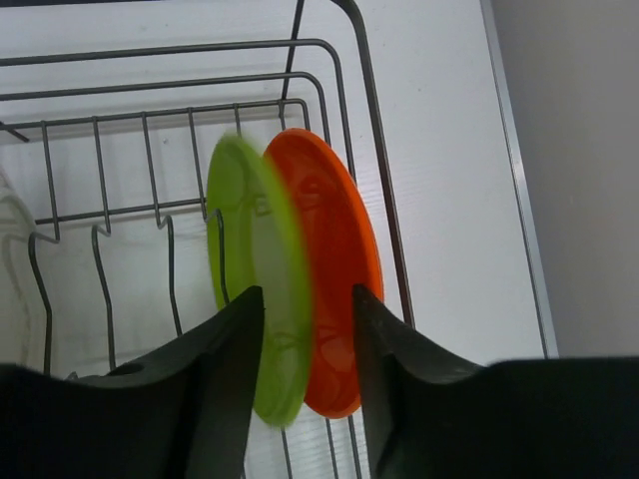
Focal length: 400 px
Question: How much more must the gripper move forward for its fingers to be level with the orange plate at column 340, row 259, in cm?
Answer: ~2.0 centimeters

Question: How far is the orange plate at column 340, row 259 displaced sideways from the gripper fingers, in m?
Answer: 0.014 meters to the right

